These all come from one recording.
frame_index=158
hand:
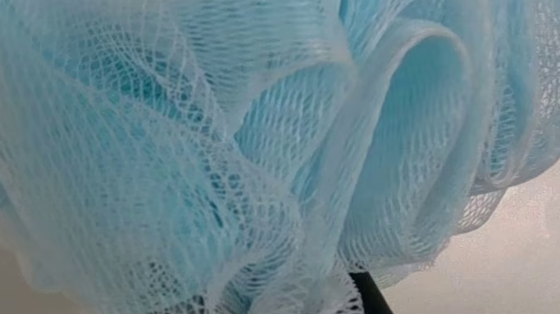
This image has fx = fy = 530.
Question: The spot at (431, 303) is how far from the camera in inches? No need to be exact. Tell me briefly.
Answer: Roughly 10 in.

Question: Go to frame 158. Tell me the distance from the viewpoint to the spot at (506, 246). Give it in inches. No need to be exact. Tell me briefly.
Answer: The spot at (506, 246) sits about 11 in away.

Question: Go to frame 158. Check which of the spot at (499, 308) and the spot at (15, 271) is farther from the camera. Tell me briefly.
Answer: The spot at (499, 308) is farther.

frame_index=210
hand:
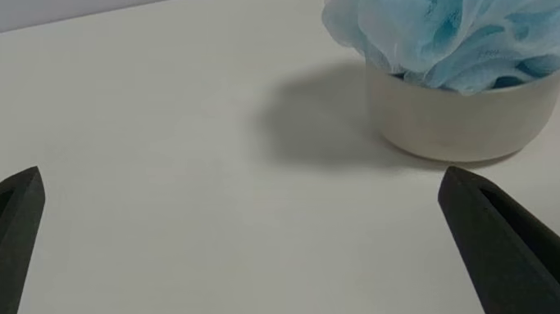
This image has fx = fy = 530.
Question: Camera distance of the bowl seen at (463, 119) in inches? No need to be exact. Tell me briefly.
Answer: It's 12 in away.

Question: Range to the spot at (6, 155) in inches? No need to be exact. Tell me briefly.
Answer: Close to 15 in.

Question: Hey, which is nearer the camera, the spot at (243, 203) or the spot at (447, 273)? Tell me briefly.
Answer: The spot at (447, 273) is closer to the camera.

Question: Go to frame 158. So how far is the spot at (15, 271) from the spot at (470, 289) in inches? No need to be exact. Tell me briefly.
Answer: My estimate is 8 in.

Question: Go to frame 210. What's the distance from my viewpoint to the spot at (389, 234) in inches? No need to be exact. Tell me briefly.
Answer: 11 in, roughly.

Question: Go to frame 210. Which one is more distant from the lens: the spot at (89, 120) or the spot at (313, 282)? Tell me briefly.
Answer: The farther one is the spot at (89, 120).

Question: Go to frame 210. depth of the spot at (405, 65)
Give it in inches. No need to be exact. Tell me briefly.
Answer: That's 11 in.

